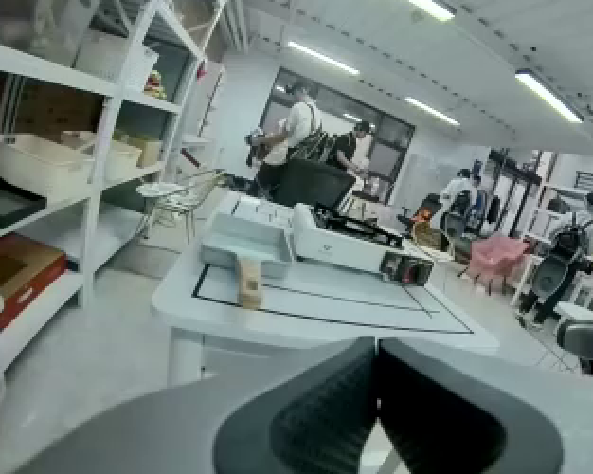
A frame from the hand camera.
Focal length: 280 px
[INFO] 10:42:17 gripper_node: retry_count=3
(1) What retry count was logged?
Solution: The logged retry count was 3.
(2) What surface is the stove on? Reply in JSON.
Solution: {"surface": "white table"}
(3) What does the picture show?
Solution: A gripper faces a white table holding a portable stove, a shallow tray and a small wooden piece, with shelves and several people in the room behind.
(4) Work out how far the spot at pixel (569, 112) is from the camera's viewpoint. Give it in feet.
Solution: 7.0 feet.
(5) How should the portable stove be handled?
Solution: Make sure it is off and cool, then keep it level and lift it by its body.
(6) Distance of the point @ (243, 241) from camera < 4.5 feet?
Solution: Yes.
